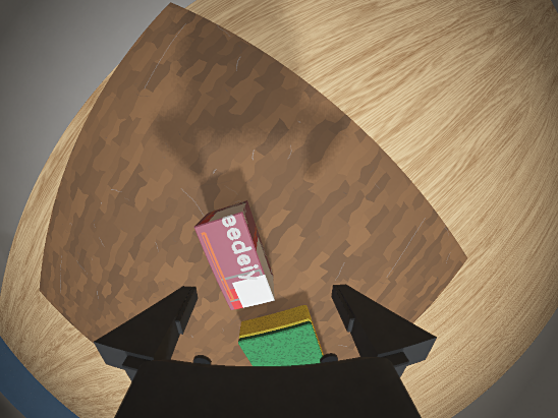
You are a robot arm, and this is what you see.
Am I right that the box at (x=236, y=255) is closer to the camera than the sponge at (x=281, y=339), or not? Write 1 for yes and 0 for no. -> 1
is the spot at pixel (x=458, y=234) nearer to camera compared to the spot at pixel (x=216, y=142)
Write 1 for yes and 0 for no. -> 0
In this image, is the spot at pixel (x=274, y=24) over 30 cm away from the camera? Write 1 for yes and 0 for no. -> 0
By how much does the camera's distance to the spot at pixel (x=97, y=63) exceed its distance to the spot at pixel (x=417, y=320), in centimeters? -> 47.7 cm
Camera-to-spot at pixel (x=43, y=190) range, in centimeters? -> 16.6 cm
